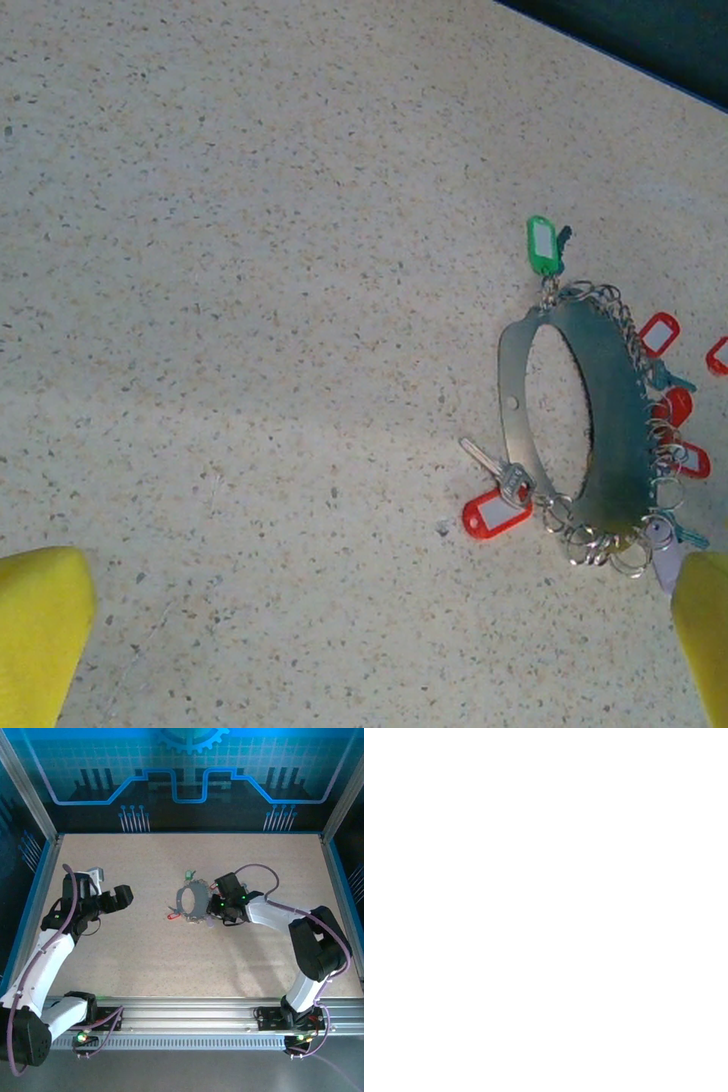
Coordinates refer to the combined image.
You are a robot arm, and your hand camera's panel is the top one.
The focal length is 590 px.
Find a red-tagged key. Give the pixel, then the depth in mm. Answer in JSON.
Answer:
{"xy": [495, 517], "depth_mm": 327}

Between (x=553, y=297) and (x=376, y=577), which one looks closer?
(x=376, y=577)

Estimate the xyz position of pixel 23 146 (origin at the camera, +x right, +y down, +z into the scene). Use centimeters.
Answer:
(-16.3, -10.4, 28.2)

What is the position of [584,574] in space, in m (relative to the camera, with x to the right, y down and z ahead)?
(0.129, 0.123, 0.341)

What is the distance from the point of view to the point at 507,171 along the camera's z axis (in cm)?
42.0

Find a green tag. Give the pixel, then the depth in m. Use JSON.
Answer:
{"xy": [540, 244], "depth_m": 0.408}

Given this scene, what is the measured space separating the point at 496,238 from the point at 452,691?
0.888 feet

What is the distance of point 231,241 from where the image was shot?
31.3 cm

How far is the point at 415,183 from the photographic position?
0.380m

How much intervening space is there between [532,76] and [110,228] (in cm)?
35.7

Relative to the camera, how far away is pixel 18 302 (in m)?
0.260

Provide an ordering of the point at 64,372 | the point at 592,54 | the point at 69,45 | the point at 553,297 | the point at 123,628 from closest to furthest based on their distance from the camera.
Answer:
the point at 123,628 → the point at 64,372 → the point at 69,45 → the point at 553,297 → the point at 592,54

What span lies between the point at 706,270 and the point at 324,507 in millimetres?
394

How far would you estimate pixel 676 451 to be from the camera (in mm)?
395

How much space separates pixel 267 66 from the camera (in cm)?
35.9

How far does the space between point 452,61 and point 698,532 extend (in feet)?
1.233

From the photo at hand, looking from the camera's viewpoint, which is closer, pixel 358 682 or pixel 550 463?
pixel 358 682

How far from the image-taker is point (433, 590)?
0.299m

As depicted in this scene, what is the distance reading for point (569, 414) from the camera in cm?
37.5
